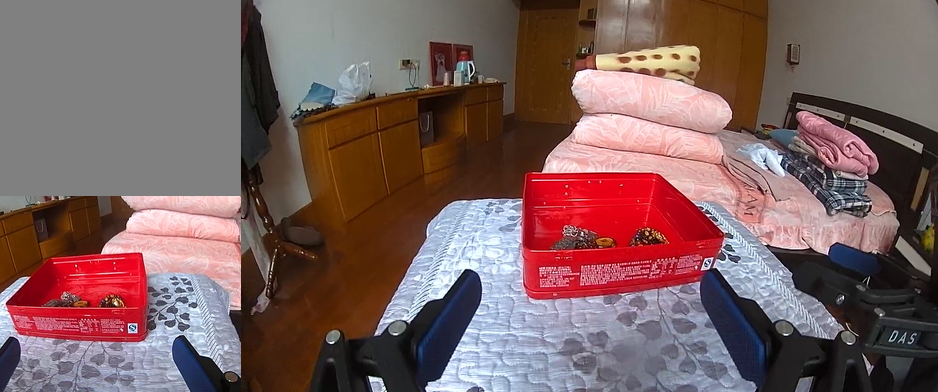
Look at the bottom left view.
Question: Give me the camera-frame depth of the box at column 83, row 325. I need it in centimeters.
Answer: Looks like 29 centimeters.

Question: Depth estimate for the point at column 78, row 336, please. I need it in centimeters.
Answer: The camera is 30 centimeters from the point at column 78, row 336.

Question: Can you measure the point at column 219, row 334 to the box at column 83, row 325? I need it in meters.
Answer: Around 0.23 meters, point to point.

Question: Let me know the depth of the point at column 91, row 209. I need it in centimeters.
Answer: 264 centimeters from the camera.

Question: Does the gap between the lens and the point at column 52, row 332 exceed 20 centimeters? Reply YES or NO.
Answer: YES

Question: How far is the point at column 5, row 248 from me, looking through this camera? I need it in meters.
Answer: Roughly 1.48 meters.

